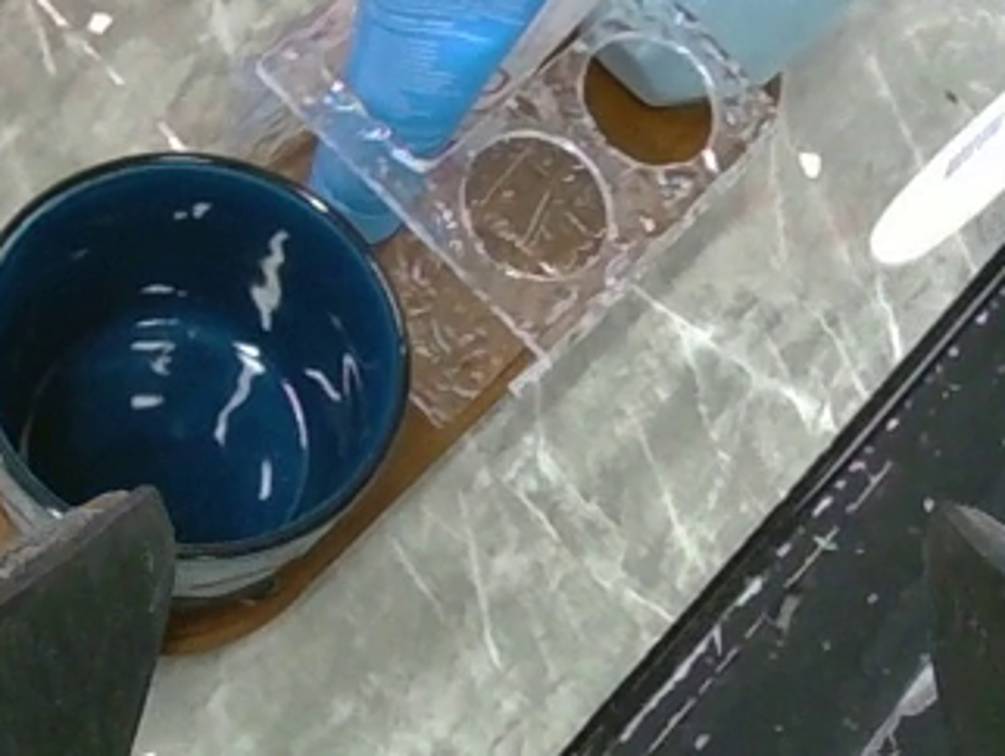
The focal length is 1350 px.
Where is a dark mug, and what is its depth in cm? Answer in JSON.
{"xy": [182, 357], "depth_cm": 34.6}
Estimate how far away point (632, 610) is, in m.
0.41
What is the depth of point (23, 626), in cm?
11.1
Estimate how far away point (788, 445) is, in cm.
44.9
